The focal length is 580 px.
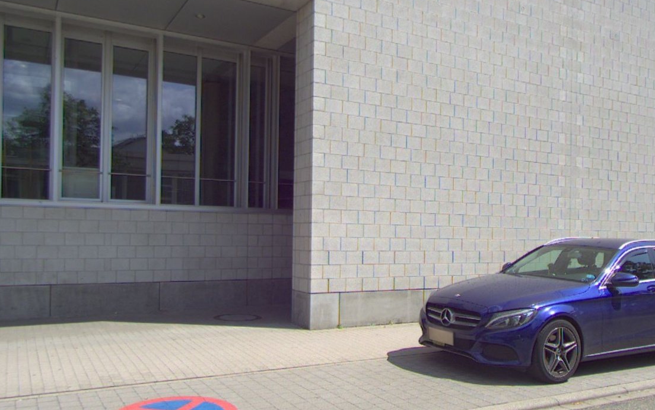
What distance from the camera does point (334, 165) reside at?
8.87 metres

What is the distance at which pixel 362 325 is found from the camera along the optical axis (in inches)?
341

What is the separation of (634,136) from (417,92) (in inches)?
227

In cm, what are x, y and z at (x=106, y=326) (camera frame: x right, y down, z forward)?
(-300, 158, 794)

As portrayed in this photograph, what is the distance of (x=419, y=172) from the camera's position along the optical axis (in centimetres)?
963

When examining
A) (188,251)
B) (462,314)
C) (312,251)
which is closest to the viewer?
(462,314)

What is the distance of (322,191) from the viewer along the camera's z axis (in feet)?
28.7

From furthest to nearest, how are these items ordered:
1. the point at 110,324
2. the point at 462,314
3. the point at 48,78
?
1. the point at 48,78
2. the point at 110,324
3. the point at 462,314

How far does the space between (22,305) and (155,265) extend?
81.9 inches

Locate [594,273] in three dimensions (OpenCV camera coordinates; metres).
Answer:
(2.97, 0.73, 6.40)

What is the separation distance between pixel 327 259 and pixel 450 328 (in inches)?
118

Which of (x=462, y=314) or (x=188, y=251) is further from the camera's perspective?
(x=188, y=251)

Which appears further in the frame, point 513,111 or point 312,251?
point 513,111

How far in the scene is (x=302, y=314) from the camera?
341 inches

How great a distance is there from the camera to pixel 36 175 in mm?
9709

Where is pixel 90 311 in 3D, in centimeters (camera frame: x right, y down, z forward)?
(-372, 161, 922)

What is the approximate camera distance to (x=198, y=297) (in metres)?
10.5

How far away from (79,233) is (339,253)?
14.0 ft

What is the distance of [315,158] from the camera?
8705 mm

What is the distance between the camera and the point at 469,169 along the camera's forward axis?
10.2 meters

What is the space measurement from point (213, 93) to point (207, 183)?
2.02 meters

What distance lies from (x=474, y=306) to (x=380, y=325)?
10.2 ft

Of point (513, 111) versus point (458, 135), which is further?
point (513, 111)
